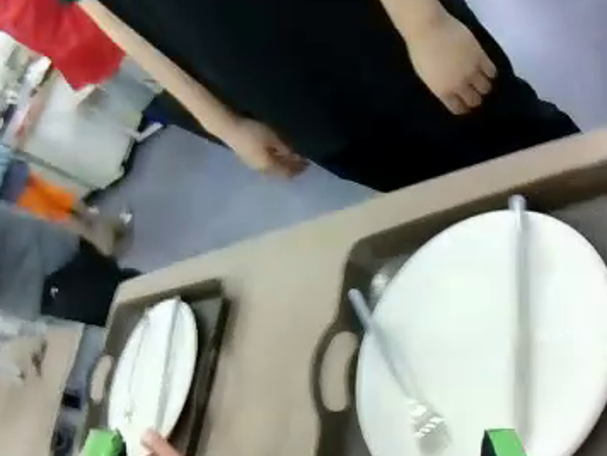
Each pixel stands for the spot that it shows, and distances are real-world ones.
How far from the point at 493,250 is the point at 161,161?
3585mm

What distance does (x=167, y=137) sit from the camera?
13.213ft

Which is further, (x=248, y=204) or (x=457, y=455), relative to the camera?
(x=248, y=204)

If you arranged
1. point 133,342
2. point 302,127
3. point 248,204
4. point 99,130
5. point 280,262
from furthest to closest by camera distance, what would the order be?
1. point 99,130
2. point 248,204
3. point 133,342
4. point 302,127
5. point 280,262

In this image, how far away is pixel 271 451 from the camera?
0.675 metres

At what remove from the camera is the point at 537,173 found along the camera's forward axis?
56.0 cm

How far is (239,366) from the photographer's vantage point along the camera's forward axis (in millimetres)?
796

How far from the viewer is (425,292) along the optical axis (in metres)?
0.576

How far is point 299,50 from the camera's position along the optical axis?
0.801 metres

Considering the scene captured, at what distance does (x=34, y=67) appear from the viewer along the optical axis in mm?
4369

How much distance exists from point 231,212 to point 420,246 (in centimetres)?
227.8

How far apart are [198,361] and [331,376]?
0.272 m

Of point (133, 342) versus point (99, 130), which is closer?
point (133, 342)

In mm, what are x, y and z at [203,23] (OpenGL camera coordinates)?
(-128, 264, -763)

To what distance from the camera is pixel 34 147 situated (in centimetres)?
408.8

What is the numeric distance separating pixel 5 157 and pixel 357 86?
314.6 cm

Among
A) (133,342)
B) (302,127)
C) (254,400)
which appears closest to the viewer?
(254,400)

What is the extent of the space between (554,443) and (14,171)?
11.755 ft

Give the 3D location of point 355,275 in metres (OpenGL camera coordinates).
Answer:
(0.056, -0.051, -0.661)

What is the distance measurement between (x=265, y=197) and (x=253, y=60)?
1.857 m

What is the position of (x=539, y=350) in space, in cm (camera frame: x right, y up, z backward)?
(18.7, -9.5, -46.1)

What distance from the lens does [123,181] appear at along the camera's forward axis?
4373 millimetres

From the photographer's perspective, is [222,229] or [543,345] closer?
[543,345]
